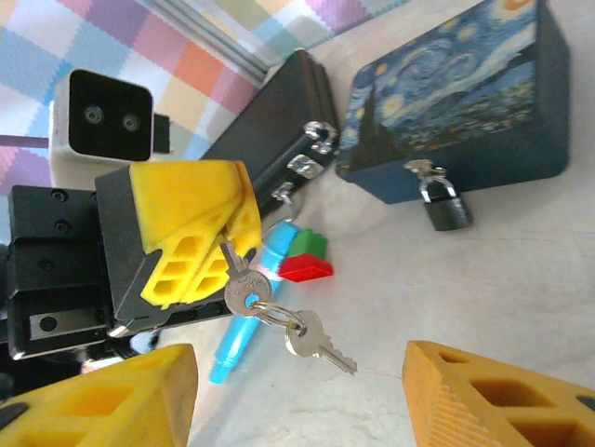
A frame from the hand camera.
After turning the picture upside down, would the padlock end up nearer the bottom edge than the key located at x=244, y=284?
[1] yes
[2] no
[1]
If the camera may only move in a straight line, which of the key located at x=244, y=284 or the padlock is the shorter trip to bump?
[1] the padlock
[2] the key
[2]
If a robot that mixes up left and right were told to grab the one on the left in this view, which of the padlock or the key located at x=244, y=284 would it grab?
[1] the key
[2] the padlock
[2]
In a coordinate system for this image where y increases upward, would the padlock get a higher y value than the key located at x=244, y=284?
[1] no
[2] yes
[2]
A list sorted from nearest to farthest from the camera puts the padlock before the key located at x=244, y=284. Is that order wrong or correct?
[1] wrong
[2] correct
[1]
From the camera's angle, does the key located at x=244, y=284 head right if it's pushed at the padlock?
[1] yes
[2] no
[1]
